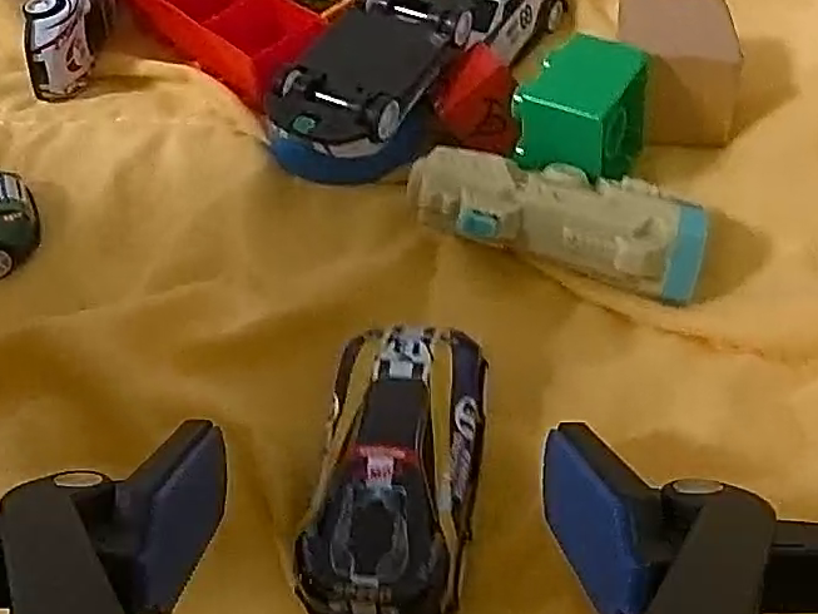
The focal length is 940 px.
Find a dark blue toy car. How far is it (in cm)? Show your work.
Position in the image: (393, 491)
Edge pixels: (319, 466), (476, 492)
Size in pixels = √((476 − 319)² + (492 − 466)²) = 159 px
Real size ≈ 2.8 cm
Depth = focal length × real size / size in pixels = 940 × 2.8 / 159 = 16.6 cm
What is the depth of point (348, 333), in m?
0.196
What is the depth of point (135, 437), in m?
0.179
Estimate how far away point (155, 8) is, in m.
0.262
